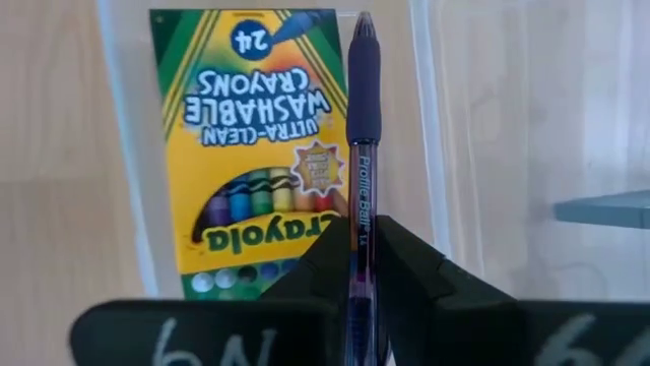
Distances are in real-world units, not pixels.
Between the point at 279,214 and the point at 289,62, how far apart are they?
0.192 ft

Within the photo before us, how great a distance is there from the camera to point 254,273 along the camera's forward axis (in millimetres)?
123

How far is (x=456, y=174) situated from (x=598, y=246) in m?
0.142

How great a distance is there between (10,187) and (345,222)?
13.7 cm

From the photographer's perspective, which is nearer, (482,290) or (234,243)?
(482,290)

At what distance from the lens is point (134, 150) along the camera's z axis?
14.5 cm

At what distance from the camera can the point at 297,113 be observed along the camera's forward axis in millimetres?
127

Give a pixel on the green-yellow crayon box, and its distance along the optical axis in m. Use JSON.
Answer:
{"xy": [258, 153], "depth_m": 0.122}

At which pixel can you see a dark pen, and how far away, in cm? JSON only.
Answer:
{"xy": [363, 142], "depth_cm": 10.3}

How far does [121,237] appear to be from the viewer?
14.5cm

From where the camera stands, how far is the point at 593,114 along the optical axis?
9.26 inches

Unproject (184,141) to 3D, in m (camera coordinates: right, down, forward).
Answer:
(-0.050, -0.014, 0.117)

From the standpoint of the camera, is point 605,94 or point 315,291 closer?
point 315,291

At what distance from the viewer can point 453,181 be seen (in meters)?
0.199

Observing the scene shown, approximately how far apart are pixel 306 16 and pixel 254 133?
0.053 meters

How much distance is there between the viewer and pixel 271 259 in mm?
124

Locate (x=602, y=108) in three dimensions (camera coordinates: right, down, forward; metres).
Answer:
(0.203, -0.053, 0.238)

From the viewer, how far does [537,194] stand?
0.222m
